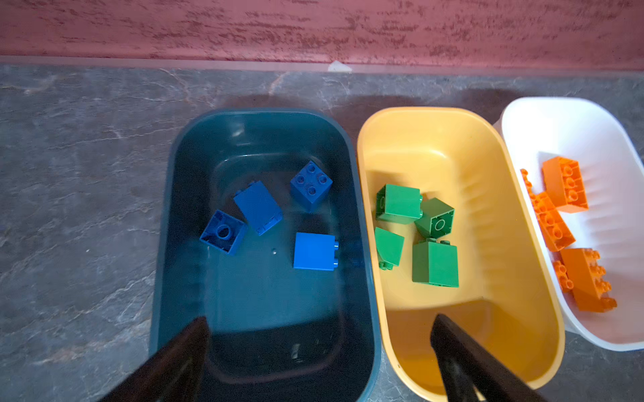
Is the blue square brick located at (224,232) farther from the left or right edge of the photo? right
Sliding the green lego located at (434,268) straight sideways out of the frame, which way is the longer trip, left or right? left
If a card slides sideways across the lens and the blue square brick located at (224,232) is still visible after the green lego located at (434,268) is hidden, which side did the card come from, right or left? right
